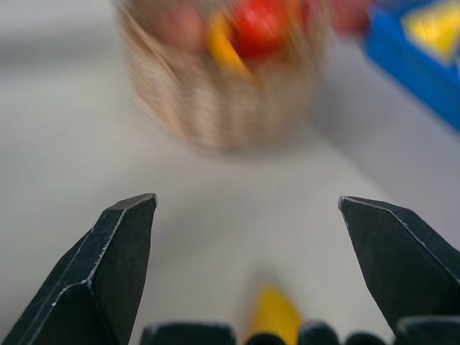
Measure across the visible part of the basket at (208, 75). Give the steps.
Actual span ≈ 16.8 cm
Edge pixels: (131, 75), (317, 75)
Span in the image = 317 - 131 = 186 px
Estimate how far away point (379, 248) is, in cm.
8.0
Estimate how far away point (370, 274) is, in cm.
8.4
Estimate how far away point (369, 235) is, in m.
0.09
